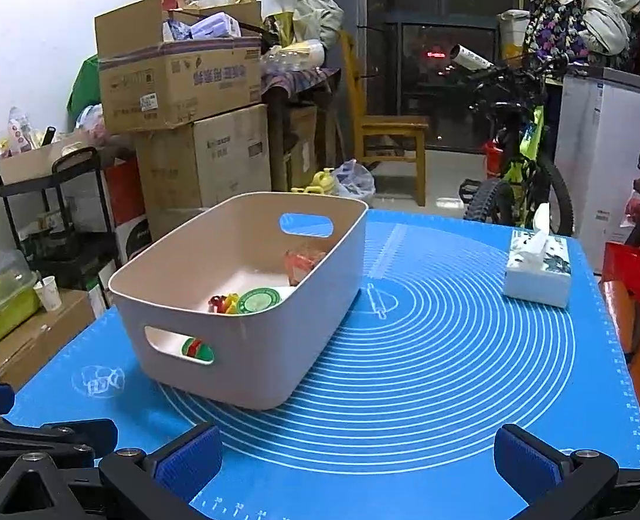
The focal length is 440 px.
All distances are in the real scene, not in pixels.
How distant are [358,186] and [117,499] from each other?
2.078 metres

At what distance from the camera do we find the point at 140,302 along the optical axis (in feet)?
1.184

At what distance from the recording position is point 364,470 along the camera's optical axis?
0.326 m

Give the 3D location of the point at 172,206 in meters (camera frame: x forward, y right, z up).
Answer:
(1.280, -0.449, 0.172)

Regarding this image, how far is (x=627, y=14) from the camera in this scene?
1474 mm

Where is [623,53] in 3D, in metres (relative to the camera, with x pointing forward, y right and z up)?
(1.606, 1.422, 1.095)

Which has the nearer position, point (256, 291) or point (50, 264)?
point (256, 291)

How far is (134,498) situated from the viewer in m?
0.067

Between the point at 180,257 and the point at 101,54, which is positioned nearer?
the point at 180,257

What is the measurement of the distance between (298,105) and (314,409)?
1.636 meters

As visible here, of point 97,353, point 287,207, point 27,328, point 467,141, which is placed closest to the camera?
point 97,353

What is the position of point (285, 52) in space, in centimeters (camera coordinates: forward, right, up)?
(174.1, -16.4, 89.7)

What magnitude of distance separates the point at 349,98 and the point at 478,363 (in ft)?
6.364

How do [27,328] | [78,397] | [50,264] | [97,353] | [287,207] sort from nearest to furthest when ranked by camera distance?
[78,397] < [97,353] < [287,207] < [27,328] < [50,264]

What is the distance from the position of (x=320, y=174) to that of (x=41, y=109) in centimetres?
125.7

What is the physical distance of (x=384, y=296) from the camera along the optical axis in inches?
22.63

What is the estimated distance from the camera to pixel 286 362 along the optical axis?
37.5 centimetres

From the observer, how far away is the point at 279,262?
64.1cm

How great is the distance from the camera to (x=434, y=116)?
3.293 meters

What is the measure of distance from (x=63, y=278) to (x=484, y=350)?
1189mm

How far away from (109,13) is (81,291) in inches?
30.99

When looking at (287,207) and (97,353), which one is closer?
(97,353)

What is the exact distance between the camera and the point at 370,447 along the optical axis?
34.9 centimetres
